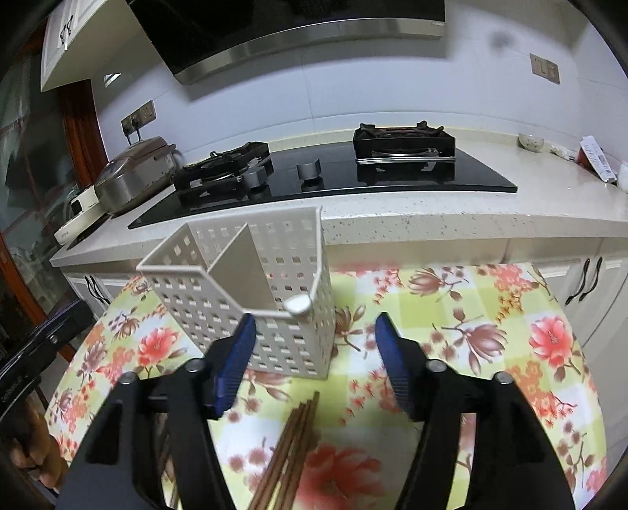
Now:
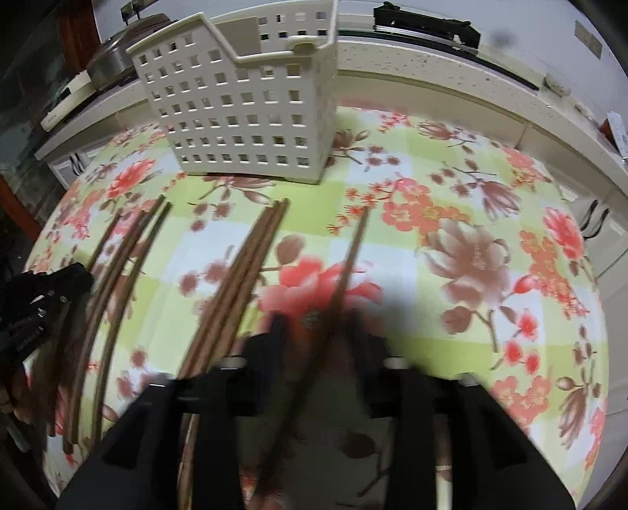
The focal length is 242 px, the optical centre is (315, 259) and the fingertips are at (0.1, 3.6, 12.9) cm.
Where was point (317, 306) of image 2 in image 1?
[335, 478]
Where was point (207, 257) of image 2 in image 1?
[248, 445]
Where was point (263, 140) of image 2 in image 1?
[277, 357]
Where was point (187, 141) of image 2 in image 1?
[210, 345]
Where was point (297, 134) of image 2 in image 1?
[304, 357]
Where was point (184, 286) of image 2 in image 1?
[233, 465]
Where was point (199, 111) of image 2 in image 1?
[218, 332]
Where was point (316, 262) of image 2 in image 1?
[331, 448]
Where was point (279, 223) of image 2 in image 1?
[306, 423]
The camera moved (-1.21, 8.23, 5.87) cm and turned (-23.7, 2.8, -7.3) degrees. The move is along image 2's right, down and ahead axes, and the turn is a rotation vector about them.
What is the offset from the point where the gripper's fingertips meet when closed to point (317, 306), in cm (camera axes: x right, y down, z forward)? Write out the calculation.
In image 1: (335, 478)
Lens distortion: too large to triangulate
Estimated depth ~ 13.7 cm
Right of the camera = (x - centre x) * depth / focal length = (317 - 315) * 13.7 / 242 = 0.1 cm
Down from the camera = (y - centre y) * depth / focal length = (306 - 259) * 13.7 / 242 = 2.7 cm
Offset = (right, down, depth) - fingertips = (0.1, 2.7, 13.7) - (0.1, 3.6, 12.9) = (0.0, -0.9, 0.8) cm
If I closed now, would that point be between the fingertips? maybe
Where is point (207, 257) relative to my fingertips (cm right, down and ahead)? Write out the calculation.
In image 1: (248, 445)
Lens distortion: too large to triangulate
Estimated depth ~ 15.8 cm
Right of the camera ~ -7.6 cm
Down from the camera ~ -0.1 cm
Offset = (right, down, depth) - fingertips = (-7.6, -0.1, 15.8) - (0.1, 3.6, 12.9) = (-7.7, -3.7, 2.9) cm
If I closed now, would that point be between the fingertips? no
